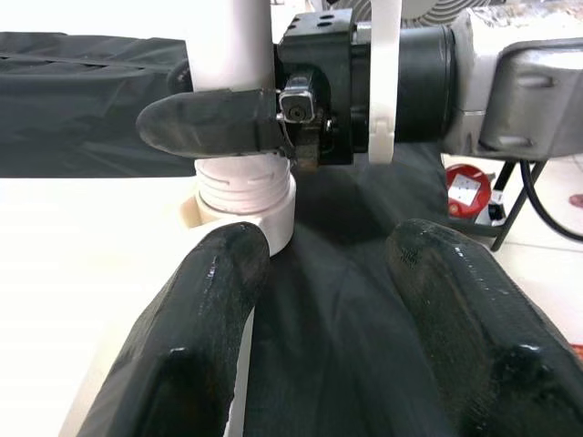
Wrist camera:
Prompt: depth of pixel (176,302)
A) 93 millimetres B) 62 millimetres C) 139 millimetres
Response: B

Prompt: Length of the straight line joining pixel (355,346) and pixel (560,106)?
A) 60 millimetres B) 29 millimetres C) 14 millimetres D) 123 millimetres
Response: D

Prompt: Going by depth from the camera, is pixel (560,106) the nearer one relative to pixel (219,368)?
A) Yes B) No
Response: B

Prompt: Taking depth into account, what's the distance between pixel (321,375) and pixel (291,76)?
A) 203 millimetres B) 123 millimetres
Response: B

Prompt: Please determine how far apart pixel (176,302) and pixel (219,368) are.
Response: 13 millimetres

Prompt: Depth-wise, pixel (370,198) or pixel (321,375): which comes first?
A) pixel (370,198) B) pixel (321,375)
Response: B

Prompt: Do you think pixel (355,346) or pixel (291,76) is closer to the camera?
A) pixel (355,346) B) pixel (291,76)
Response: B

